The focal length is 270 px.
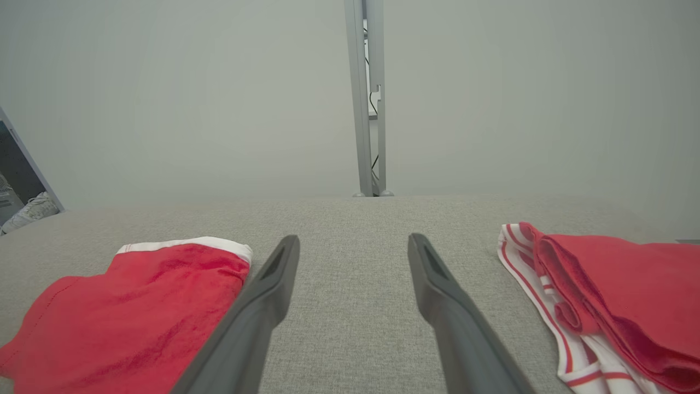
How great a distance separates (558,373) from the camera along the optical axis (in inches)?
6.49

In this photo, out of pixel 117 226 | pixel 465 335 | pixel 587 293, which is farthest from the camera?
pixel 117 226

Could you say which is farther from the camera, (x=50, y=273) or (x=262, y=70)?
(x=262, y=70)

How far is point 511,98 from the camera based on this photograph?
584 mm

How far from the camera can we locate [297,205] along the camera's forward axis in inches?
16.61

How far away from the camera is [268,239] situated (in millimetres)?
329

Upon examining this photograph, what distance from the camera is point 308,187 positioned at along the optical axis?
0.735 metres

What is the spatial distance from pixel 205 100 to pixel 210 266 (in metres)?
0.555

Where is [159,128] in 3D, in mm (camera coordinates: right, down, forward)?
(-488, -232, 677)

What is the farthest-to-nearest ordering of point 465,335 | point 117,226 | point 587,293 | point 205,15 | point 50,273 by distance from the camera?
point 205,15
point 117,226
point 50,273
point 587,293
point 465,335

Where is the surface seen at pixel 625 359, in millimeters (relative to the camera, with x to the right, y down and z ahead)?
(166, 85, 154)

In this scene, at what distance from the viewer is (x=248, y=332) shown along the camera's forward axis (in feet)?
0.217

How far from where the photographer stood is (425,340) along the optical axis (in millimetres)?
193

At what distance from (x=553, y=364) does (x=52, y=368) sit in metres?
0.324

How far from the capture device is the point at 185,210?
17.67 inches

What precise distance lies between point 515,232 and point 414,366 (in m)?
0.156

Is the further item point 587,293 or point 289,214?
point 289,214

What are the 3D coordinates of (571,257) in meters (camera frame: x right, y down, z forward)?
(0.163, 0.028, 0.195)

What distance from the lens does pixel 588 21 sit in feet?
1.624

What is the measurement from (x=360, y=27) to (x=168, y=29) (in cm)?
41.6

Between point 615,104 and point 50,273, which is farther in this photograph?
point 615,104

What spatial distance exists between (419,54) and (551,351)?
0.588 meters

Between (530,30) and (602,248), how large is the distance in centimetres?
53.3
